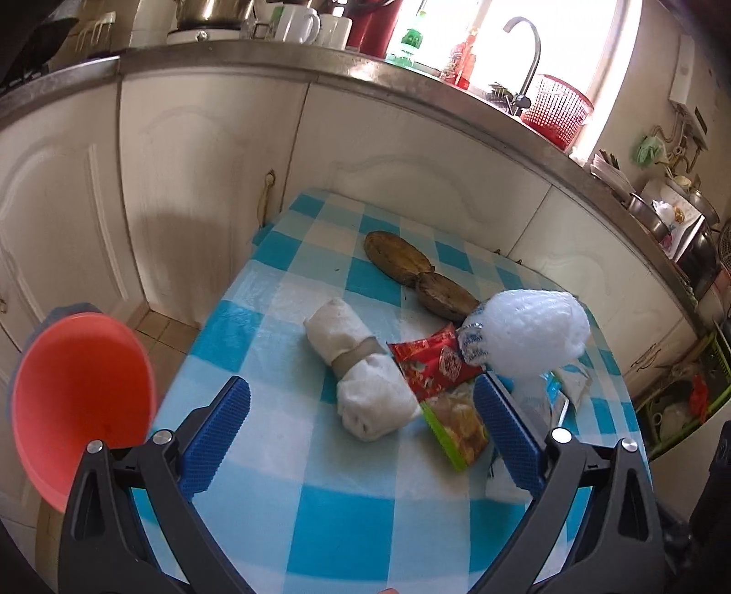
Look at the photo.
Input: From this vantage point, how far off is the spot at column 267, row 213 (m)? Just the number.
Output: 0.457
Input: I want to know how far the blue-checked tablecloth located at column 366, row 517 is from the rolled white cloth located at column 361, row 370. Answer in m. Just the number.
Output: 0.091
Input: How distant is the spot at column 236, row 290 from the red snack wrapper located at column 432, row 366 (m)? Just the number.
Output: 0.169
Input: Please report the distance between the lens and the rolled white cloth located at column 361, row 370. Answer in m. Just the number.
Output: 0.164
Input: Is the separation between the red snack wrapper located at column 432, row 366 and the camera under 0.1 m? (Y/N)
Output: N.
Input: Which of the two, the spot at column 236, row 290 or the blue-checked tablecloth located at column 366, row 517, is further from the camera?
Output: spot at column 236, row 290
